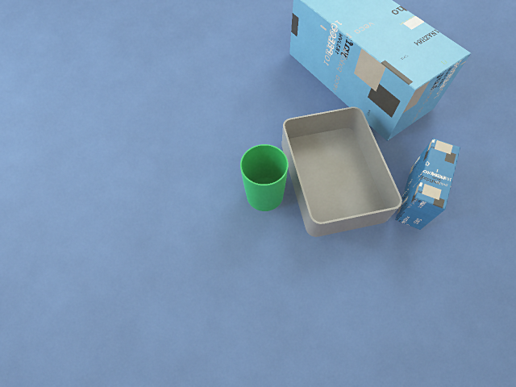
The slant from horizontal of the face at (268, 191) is 88°.
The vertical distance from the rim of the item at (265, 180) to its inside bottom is 65 millimetres.
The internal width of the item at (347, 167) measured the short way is 94 millimetres.
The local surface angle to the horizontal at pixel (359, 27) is 0°.
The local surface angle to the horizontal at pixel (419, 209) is 90°.
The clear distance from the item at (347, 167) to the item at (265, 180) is 12 millimetres.
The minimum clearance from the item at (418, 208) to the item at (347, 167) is 7 millimetres.
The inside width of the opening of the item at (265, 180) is 46 millimetres.
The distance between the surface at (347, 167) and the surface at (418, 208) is 99 millimetres.
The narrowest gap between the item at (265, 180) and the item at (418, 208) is 127 millimetres.
